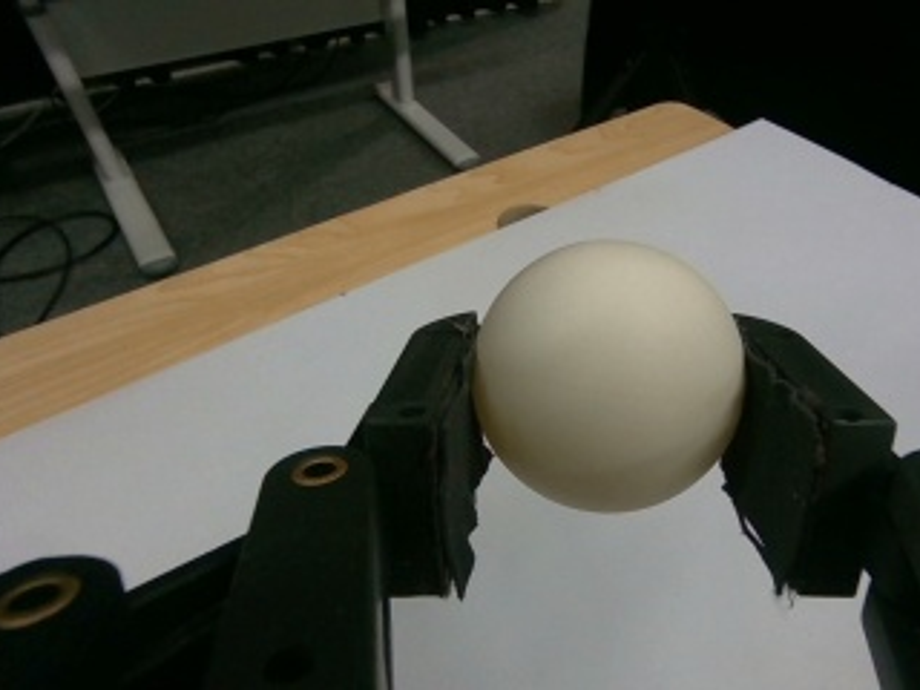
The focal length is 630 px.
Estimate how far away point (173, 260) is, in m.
1.271
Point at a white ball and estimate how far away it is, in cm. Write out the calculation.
Pixel: (608, 386)
Endpoints: (475, 376), (743, 376)
Size in the image = 743 - 475 = 268 px
Physical size ≈ 3.9 cm
Distance from the camera = focal length * physical size / size in the image = 630 * 3.9 / 268 = 9.2 cm
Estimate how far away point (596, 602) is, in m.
0.251
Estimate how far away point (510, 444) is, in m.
0.090
